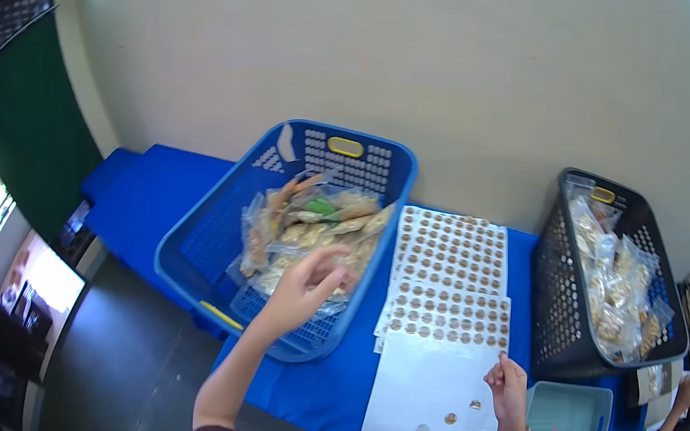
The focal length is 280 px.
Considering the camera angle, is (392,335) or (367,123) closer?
(392,335)

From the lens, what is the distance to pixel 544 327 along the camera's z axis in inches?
20.08

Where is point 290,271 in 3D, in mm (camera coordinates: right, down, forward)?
(-61, 61, 294)

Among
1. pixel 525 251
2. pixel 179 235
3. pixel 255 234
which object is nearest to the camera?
pixel 179 235

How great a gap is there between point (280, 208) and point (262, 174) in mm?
113

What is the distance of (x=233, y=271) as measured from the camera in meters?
0.719

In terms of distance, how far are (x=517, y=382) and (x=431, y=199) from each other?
69.0 centimetres

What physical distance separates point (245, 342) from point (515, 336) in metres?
0.704

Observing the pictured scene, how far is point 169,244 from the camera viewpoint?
531 millimetres

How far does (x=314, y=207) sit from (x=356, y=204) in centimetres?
12.4

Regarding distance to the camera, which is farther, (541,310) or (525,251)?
(525,251)

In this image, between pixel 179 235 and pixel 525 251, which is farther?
pixel 525 251

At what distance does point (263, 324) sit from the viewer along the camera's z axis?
28.2 centimetres

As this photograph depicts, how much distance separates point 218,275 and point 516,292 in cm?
87.6

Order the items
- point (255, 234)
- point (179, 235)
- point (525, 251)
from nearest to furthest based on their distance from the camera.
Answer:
1. point (179, 235)
2. point (255, 234)
3. point (525, 251)

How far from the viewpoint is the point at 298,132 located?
77.0cm

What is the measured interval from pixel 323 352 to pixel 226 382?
14.9 cm

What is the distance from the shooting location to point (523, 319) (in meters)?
0.636

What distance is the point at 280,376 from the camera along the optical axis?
59.2 centimetres

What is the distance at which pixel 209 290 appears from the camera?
0.650m

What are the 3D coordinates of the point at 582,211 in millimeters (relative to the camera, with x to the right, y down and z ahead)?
(640, -11, 535)

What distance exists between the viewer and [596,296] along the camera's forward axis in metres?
0.414

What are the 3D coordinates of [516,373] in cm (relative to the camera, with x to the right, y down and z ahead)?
(25.9, 24.7, 31.0)
